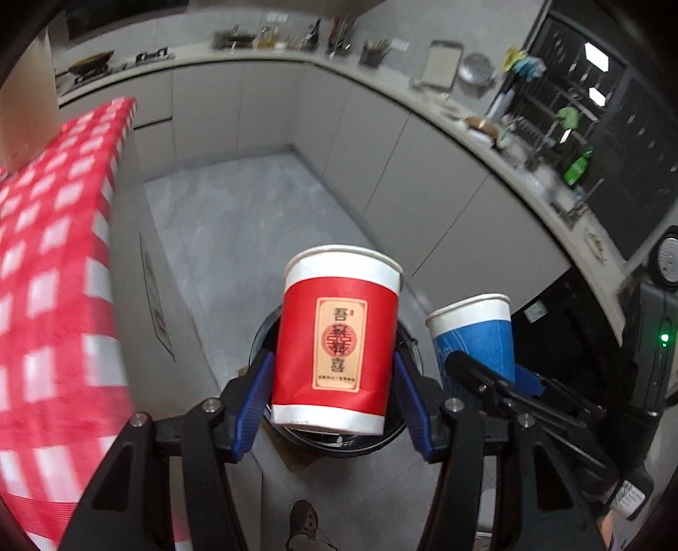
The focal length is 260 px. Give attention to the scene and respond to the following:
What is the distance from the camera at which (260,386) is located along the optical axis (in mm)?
94

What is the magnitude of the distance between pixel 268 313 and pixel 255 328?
0.090 meters

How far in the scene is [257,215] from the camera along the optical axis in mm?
1358

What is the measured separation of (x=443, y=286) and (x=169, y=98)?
69.79 inches

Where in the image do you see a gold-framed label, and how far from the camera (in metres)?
(337,339), 0.104 metres

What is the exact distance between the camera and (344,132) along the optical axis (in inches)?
48.74

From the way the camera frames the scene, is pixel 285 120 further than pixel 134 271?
Yes

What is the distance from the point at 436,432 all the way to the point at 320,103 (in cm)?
168.1

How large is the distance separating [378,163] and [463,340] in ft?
3.924

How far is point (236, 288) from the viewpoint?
109.2cm

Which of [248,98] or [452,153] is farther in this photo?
[248,98]

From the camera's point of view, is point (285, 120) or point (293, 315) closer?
point (293, 315)

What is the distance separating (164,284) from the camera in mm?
456

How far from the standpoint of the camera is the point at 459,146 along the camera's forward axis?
768mm

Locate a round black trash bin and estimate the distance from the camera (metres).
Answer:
(263,339), 0.329 metres

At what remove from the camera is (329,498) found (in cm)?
70.5

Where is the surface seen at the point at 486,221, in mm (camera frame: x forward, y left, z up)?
(804, -573, 247)

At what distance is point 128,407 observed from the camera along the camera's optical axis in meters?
0.086

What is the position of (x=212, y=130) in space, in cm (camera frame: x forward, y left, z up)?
(129.6, 74.7, 100.5)
